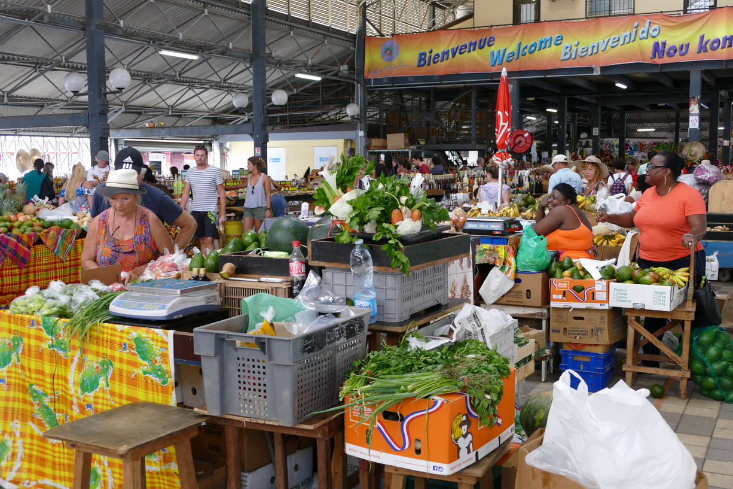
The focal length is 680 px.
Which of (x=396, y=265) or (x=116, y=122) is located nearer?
(x=396, y=265)

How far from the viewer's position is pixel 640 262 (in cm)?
549

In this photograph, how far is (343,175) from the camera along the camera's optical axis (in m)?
3.48

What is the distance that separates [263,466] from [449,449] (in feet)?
3.70

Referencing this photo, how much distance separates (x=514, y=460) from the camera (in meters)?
2.93

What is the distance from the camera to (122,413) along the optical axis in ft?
9.62

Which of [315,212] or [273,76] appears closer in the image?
[315,212]

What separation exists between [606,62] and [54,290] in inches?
535

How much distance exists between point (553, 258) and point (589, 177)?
508 cm

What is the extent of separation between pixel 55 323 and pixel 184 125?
2404cm

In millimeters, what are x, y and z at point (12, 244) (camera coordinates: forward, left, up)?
(6297, 3270, 0)

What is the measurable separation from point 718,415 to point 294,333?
3530 millimetres

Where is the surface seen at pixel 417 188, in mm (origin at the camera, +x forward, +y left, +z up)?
(3436, -254, 280)

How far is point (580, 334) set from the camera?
5238mm

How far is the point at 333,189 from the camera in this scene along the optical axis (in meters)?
3.49

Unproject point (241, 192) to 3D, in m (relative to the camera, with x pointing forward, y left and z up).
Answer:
(13.81, 2.52, 1.05)

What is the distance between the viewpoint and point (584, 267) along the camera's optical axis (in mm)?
5391

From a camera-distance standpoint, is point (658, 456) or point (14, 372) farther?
point (14, 372)

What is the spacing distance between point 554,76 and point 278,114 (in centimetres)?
1297

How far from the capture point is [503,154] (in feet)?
25.7

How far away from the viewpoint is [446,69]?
16.3 m

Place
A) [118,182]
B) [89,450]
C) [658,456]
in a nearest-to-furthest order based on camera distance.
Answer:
[658,456], [89,450], [118,182]

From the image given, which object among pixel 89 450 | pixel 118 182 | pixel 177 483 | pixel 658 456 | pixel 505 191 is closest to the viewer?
pixel 658 456
